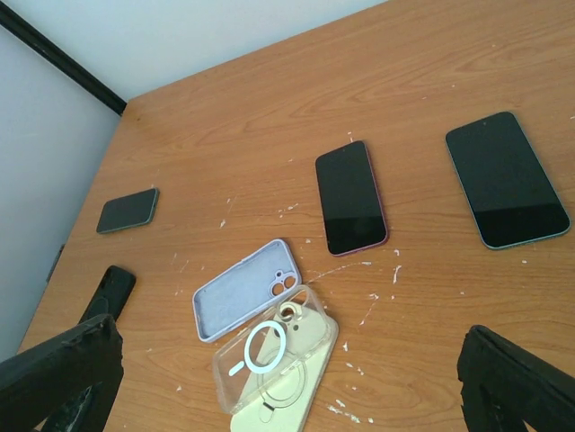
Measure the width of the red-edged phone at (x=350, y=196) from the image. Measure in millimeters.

Approx. 71 mm

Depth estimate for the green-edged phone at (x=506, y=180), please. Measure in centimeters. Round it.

Approx. 34 cm

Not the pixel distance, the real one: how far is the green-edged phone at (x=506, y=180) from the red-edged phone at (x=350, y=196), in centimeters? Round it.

Approx. 16 cm

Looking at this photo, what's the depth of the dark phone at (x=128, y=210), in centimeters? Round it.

Approx. 65 cm

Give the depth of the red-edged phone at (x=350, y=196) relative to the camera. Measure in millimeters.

Approx. 422 mm

